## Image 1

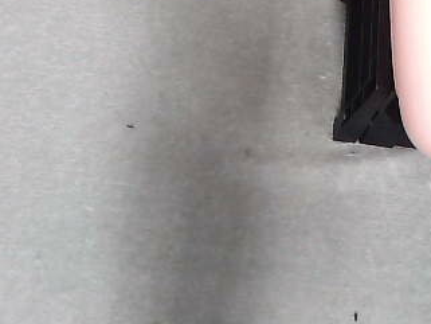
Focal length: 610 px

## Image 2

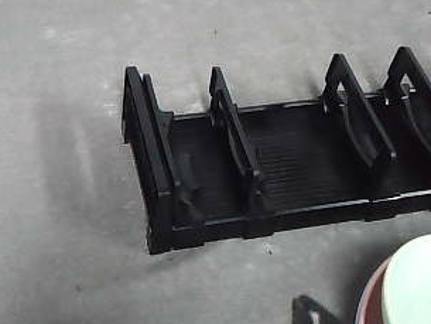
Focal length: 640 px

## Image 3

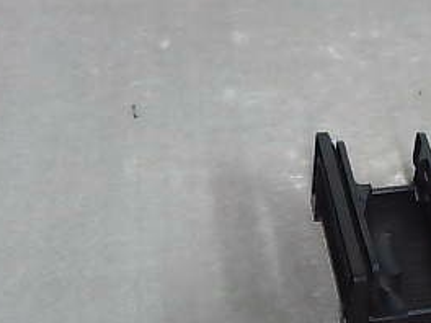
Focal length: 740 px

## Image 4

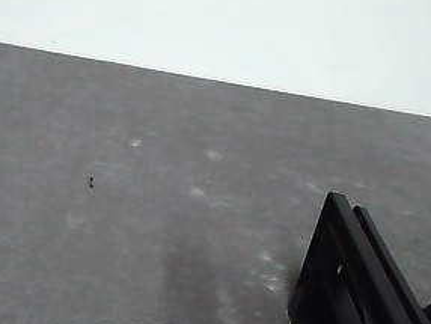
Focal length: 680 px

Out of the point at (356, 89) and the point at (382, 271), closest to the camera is the point at (382, 271).
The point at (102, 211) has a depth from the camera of 435 mm.
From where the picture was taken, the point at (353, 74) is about 738 mm away.
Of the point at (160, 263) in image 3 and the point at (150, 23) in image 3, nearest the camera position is the point at (160, 263) in image 3.
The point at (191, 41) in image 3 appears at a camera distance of 664 mm.
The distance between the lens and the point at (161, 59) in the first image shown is 399 mm.
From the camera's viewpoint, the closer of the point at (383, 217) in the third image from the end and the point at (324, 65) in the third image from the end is the point at (383, 217) in the third image from the end.
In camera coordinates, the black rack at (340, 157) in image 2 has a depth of 537 mm.
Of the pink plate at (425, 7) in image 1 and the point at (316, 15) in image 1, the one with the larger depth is the point at (316, 15) in image 1.
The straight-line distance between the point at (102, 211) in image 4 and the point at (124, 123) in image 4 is 155 mm.
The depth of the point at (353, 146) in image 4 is 636 mm.
